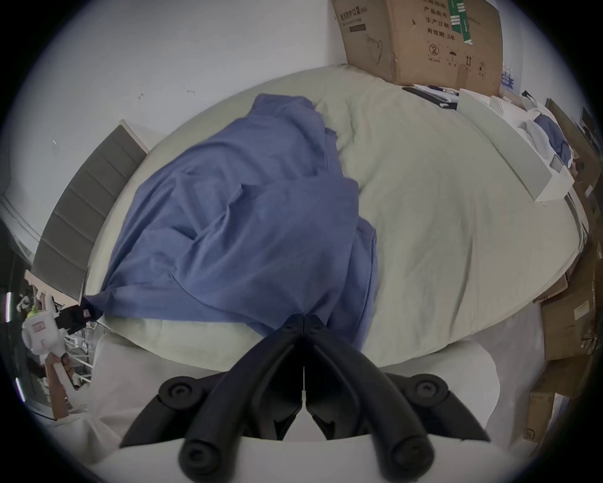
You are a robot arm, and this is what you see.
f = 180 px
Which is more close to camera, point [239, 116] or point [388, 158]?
Point [388, 158]
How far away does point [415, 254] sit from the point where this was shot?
139 millimetres
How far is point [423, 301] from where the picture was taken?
120 millimetres
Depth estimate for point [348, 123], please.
260 millimetres
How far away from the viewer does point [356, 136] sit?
238 millimetres
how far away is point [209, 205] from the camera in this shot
225 millimetres
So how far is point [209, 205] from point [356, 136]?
242 millimetres
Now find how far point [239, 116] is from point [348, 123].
370 millimetres
